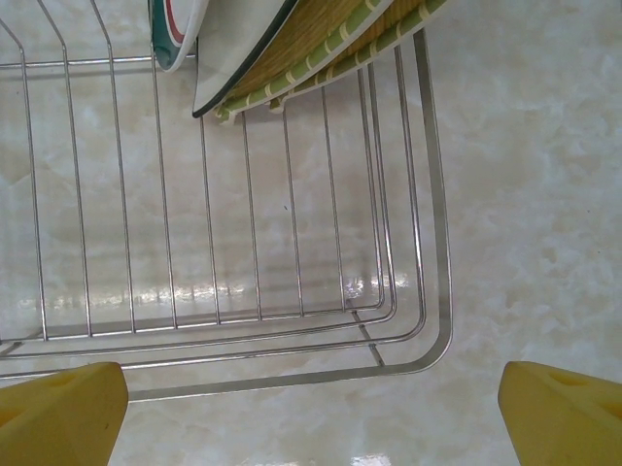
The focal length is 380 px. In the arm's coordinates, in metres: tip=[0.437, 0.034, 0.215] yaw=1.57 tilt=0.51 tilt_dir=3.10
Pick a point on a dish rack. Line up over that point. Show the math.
Dish rack: at (286, 293)
Spot straight below the gripper: (305, 299)
Error right in the picture ≈ -0.015 m
Error up in the picture ≈ 0.005 m
Picture right, in the arm's axes = (cos(yaw), sin(yaw)) = (cos(1.57), sin(1.57)) = (0.001, 1.000)
Picture up, in the arm's axes = (-sin(yaw), cos(yaw)) = (-1.000, 0.001)
Move = error right × picture right + error up × picture up = -0.015 × (0.001, 1.000) + 0.005 × (-1.000, 0.001) = (-0.005, -0.015) m
Goal = tip + move = (0.437, 0.034) + (-0.005, -0.015) = (0.432, 0.019) m
Distance to move = √((-0.005)² + (-0.015)²) = 0.016 m
Lined up to begin with (within 0.02 m)? 0.016 < 0.02, so yes
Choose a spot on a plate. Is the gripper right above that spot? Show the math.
Plate: at (167, 24)
Spot straight below the gripper: (305, 299)
Error right in the picture ≈ -0.090 m
Error up in the picture ≈ 0.187 m
Picture right, in the arm's axes = (cos(yaw), sin(yaw)) = (cos(1.57), sin(1.57)) = (0.001, 1.000)
Picture up, in the arm's axes = (-sin(yaw), cos(yaw)) = (-1.000, 0.001)
Move = error right × picture right + error up × picture up = -0.090 × (0.001, 1.000) + 0.187 × (-1.000, 0.001) = (-0.187, -0.090) m
Goal = tip + move = (0.437, 0.034) + (-0.187, -0.090) = (0.250, -0.056) m
Distance to move = √((-0.187)² + (-0.090)²) = 0.208 m
Lined up (within 0.02 m)? 0.208 ≥ 0.02, so no
